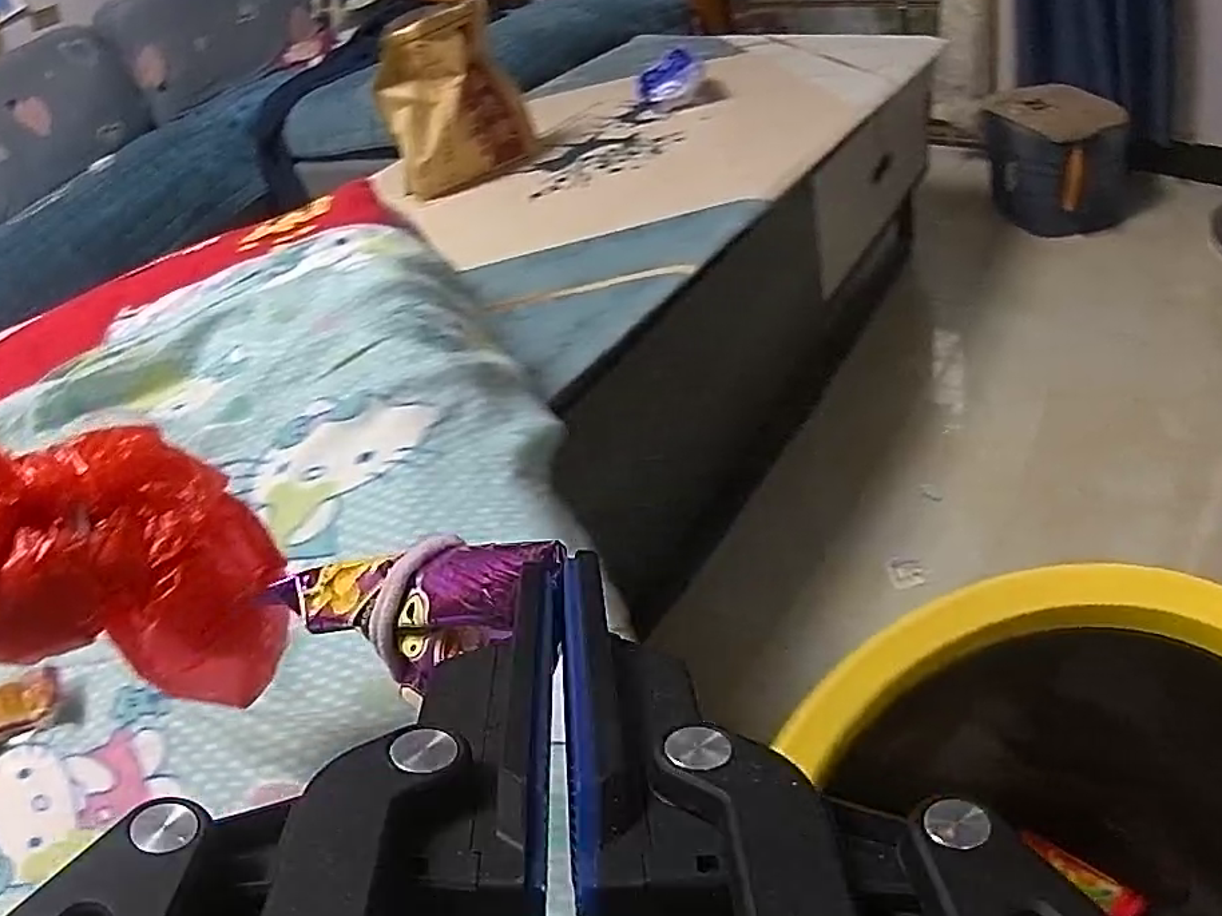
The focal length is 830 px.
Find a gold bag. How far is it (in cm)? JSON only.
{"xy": [451, 108], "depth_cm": 103.0}
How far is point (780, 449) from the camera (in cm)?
112.8
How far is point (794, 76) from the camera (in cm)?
121.5
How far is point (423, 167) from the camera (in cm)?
108.1
